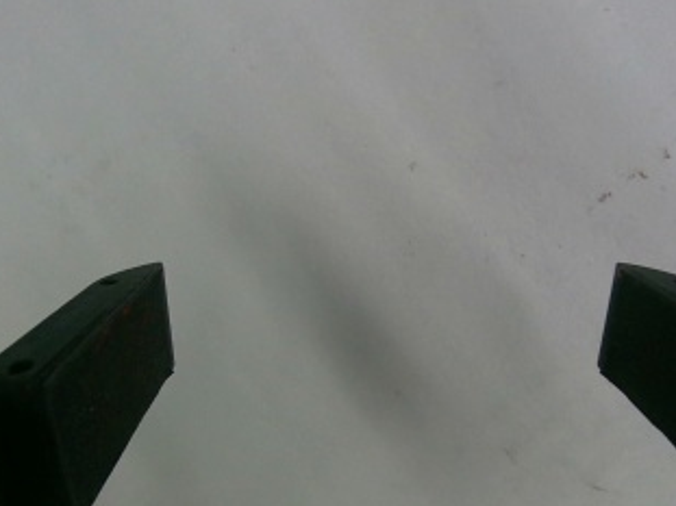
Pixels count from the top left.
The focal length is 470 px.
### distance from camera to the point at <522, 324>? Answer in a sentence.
The point at <522, 324> is at a depth of 14.6 cm.

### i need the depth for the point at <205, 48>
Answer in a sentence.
The point at <205, 48> has a depth from the camera of 14.9 cm.

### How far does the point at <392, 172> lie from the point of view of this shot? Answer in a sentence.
The image puts the point at <392, 172> at a depth of 14.8 cm.

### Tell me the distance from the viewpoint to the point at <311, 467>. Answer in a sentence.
Relative to the camera, the point at <311, 467> sits at a depth of 15.4 cm.

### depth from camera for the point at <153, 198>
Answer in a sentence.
The range from the camera to the point at <153, 198> is 15.5 cm.

